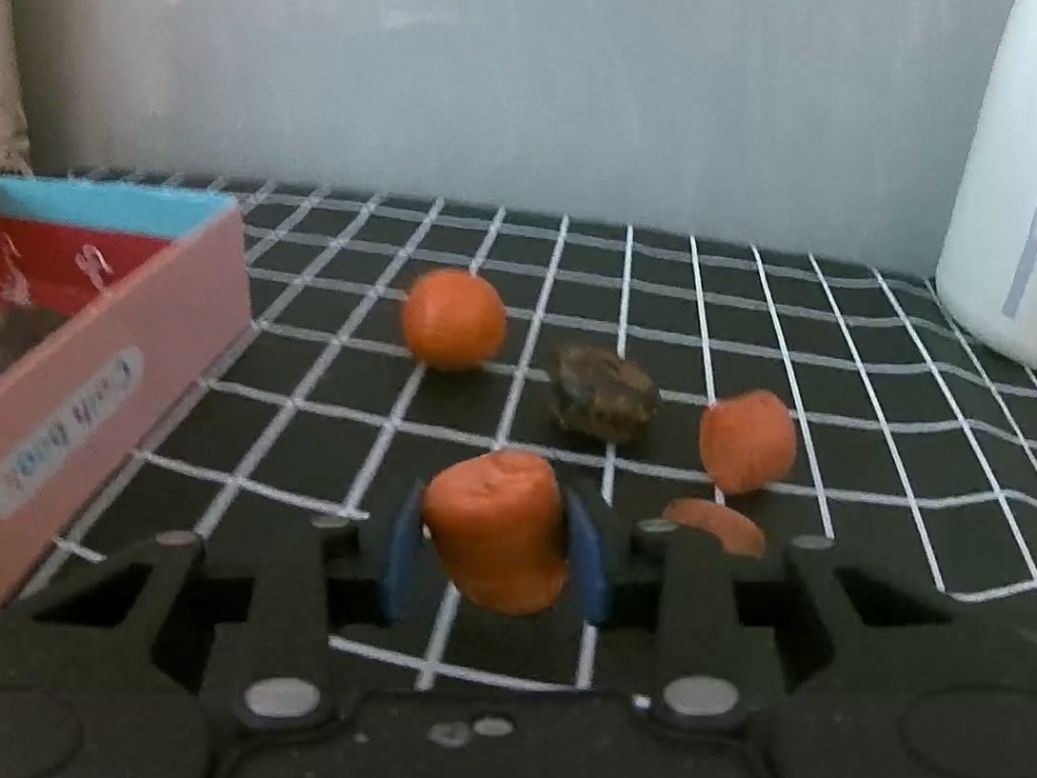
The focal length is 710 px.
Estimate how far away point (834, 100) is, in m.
0.385
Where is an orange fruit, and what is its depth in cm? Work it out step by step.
Location: (454, 313)
Opposite edges: (402, 320), (505, 320)
Size in the image = 505 − 402 = 103 px
Actual size ≈ 3.9 cm
Distance = focal length × actual size / size in the image = 710 × 3.9 / 103 = 26.9 cm
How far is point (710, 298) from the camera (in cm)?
35.1
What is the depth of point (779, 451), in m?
0.213
